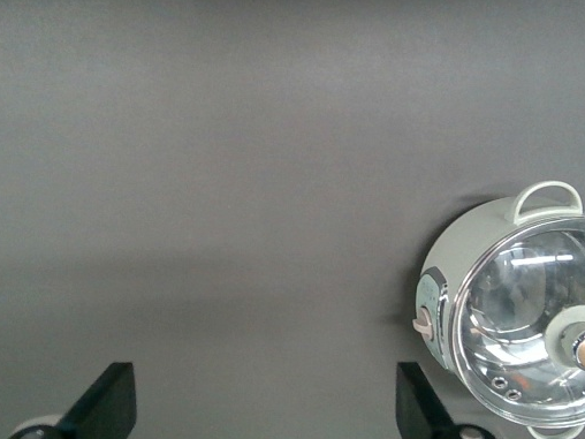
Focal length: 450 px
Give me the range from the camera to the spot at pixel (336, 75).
Approx. 54.8 cm
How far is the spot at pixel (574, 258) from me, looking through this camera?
Approx. 53.4 cm
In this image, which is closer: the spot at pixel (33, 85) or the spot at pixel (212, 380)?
The spot at pixel (33, 85)
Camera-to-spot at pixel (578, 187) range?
Approx. 57.8 cm
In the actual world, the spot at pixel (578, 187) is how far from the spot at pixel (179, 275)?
Approx. 53.7 cm
